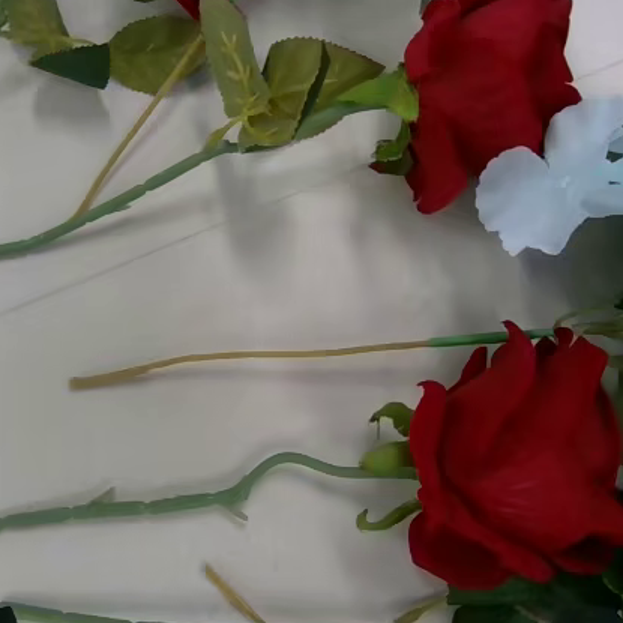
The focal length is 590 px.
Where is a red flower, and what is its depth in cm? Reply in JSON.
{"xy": [526, 463], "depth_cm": 17.6}
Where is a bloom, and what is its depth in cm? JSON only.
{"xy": [479, 77], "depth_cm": 20.3}
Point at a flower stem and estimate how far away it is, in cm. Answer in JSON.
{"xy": [119, 377], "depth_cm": 26.4}
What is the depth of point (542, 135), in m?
0.205
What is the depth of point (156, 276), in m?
0.273
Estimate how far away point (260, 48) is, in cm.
29.4
